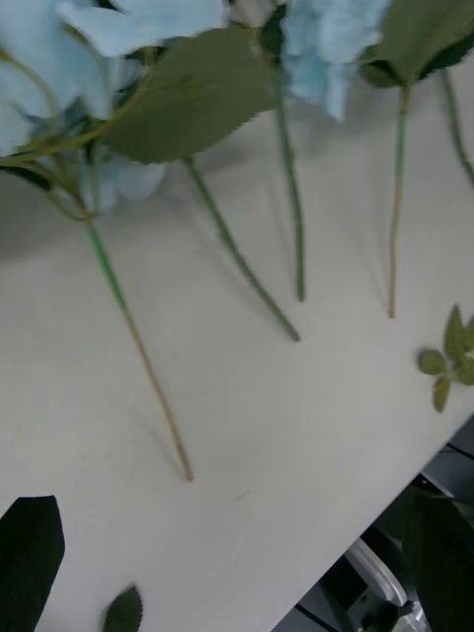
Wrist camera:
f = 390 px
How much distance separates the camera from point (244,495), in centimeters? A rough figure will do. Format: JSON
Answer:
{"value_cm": 32}
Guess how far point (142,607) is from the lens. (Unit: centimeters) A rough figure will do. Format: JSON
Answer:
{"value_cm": 29}
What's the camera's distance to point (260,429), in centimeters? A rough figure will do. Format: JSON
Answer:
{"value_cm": 32}
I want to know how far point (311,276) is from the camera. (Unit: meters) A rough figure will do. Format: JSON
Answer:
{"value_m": 0.32}
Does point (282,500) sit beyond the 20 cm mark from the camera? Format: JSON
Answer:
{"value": true}
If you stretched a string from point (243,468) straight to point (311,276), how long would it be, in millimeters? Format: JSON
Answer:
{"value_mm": 167}
